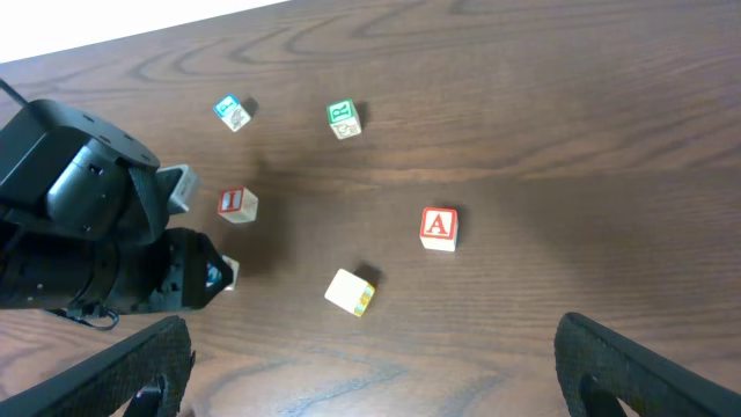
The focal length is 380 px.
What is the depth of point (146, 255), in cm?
28.8
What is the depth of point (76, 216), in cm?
21.5
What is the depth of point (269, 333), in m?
0.373
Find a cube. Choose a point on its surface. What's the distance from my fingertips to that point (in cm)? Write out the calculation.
Where the fingertips would meet: pixel (366, 344), depth ≈ 9.5 cm
Cube: pixel (438, 232), depth ≈ 33.8 cm
Ahead = object depth - fingertip depth = 33.8 - 9.5 = 24.3 cm
Right of the fingertips ≈ 6.4 cm
Down from the fingertips ≈ -1.2 cm
Total distance = √(ahead² + right² + down²) = √(24.3² + 6.4² + (-1.2)²) = 25.2 cm
